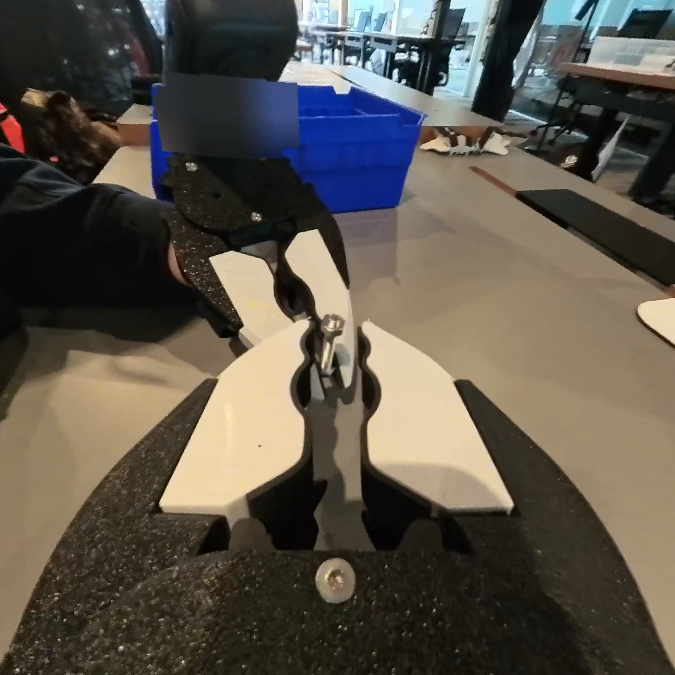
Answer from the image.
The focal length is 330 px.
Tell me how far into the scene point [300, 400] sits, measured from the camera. about 0.100 meters
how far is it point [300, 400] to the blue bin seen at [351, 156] about 0.355 meters
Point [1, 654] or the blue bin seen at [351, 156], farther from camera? the blue bin seen at [351, 156]
